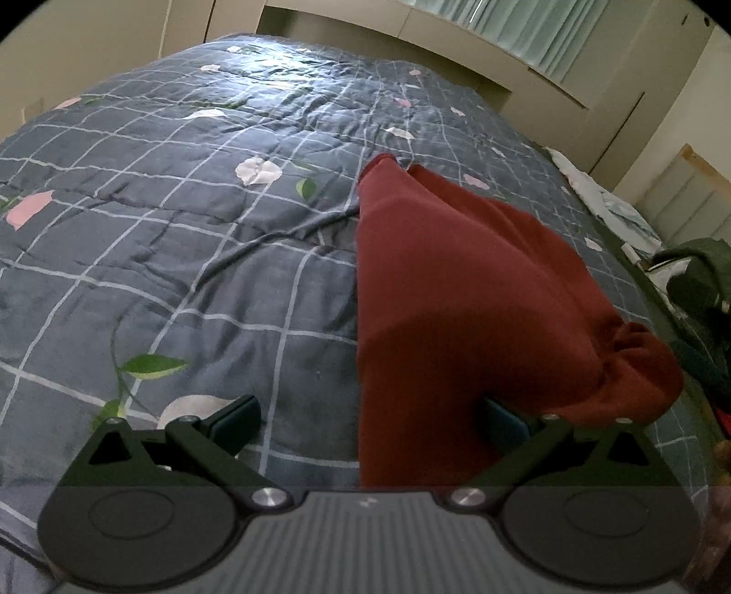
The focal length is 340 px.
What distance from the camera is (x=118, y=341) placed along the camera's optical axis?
13.9 centimetres

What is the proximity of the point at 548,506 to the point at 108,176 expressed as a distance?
0.338m

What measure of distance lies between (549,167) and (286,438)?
0.833m

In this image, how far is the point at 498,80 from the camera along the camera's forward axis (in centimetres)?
138.6

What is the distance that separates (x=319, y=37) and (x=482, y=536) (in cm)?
219.7

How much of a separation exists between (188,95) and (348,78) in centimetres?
44.4

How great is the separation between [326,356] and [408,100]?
2.337ft

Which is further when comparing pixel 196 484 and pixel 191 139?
pixel 191 139

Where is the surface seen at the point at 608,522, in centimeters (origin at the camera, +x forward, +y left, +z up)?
(4.2, -4.4, -3.8)

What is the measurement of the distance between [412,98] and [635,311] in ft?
2.168

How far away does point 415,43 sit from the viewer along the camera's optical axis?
50.37 inches

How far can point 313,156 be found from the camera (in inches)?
12.67

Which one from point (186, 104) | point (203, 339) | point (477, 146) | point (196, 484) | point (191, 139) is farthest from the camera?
point (477, 146)

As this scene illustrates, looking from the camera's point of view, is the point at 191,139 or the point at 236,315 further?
the point at 191,139

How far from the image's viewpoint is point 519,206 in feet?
1.409

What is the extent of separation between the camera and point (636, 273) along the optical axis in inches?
25.83

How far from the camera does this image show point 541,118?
1.513 metres

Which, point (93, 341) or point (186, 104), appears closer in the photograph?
point (93, 341)

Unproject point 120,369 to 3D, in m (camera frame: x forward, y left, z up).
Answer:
(0.132, 0.123, -0.025)

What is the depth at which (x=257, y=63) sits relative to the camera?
0.539 m

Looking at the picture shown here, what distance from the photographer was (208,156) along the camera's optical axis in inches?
10.30

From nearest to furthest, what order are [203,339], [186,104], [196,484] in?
[196,484] → [203,339] → [186,104]

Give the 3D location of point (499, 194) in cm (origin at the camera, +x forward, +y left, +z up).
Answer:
(42.6, -17.7, 17.1)
